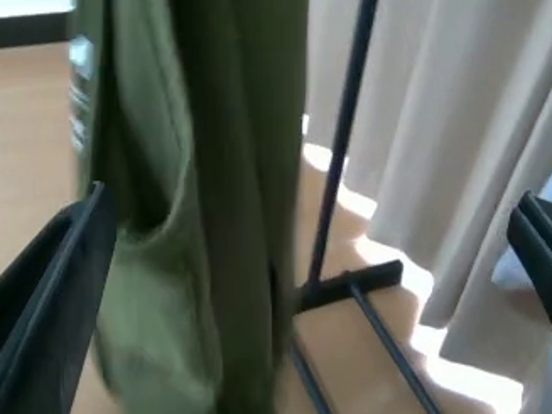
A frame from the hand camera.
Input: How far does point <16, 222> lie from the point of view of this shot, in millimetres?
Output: 1135 millimetres
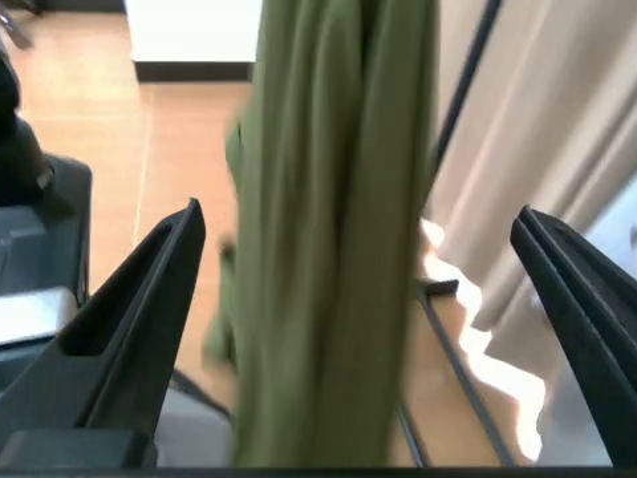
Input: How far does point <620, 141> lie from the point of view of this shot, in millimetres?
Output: 524 millimetres
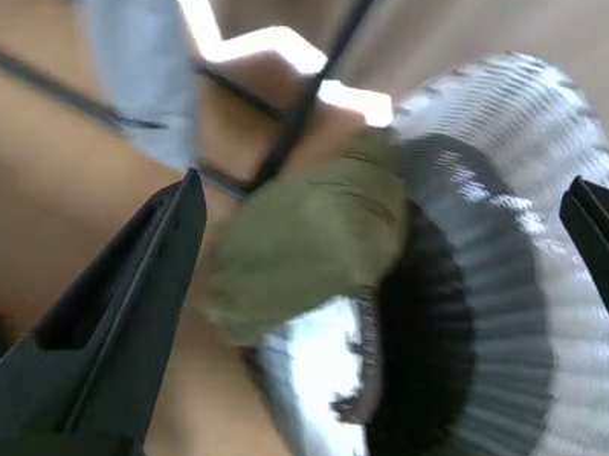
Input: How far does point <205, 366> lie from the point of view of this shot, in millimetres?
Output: 753 millimetres
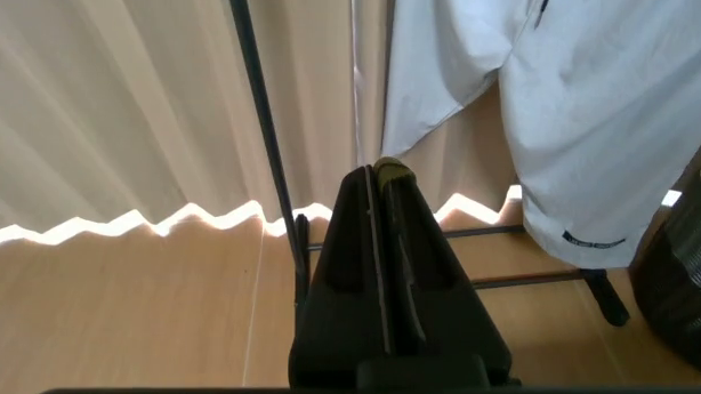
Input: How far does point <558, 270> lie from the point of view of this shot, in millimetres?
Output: 982 millimetres
